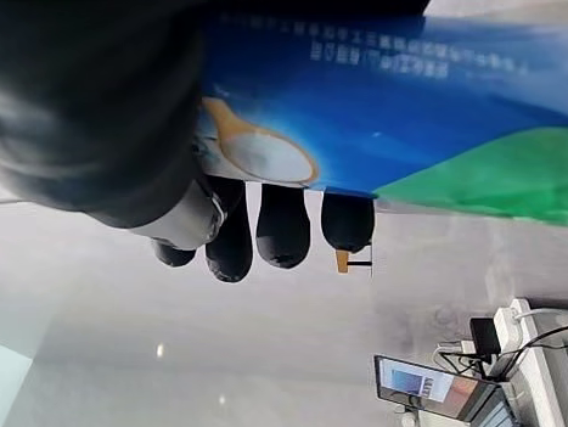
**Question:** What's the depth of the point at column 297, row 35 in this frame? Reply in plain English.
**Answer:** By my estimate, the point at column 297, row 35 is 8.4 cm from the camera.

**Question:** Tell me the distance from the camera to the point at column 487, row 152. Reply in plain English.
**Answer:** The distance from the camera to the point at column 487, row 152 is 8.7 cm.

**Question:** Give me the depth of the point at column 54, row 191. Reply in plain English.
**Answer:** The distance from the camera to the point at column 54, row 191 is 7.2 cm.

